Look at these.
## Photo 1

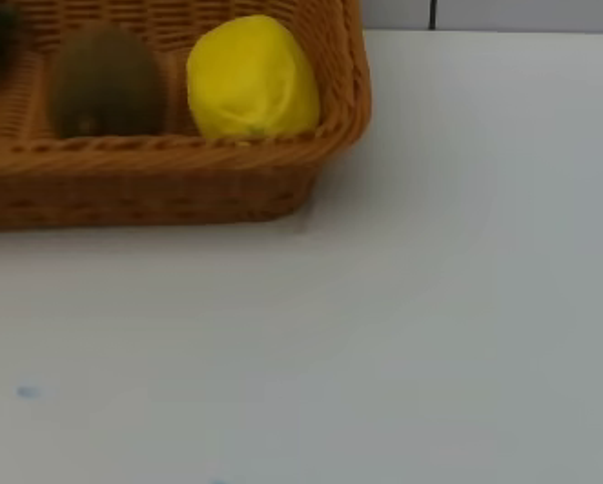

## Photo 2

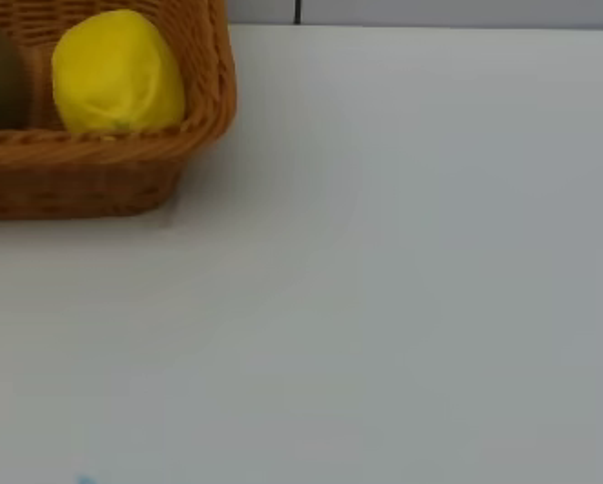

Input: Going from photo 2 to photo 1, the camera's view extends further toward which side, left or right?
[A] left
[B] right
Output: [A]
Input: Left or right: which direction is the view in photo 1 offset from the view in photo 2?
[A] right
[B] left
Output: [B]
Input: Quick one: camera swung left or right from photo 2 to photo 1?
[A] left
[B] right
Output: [A]
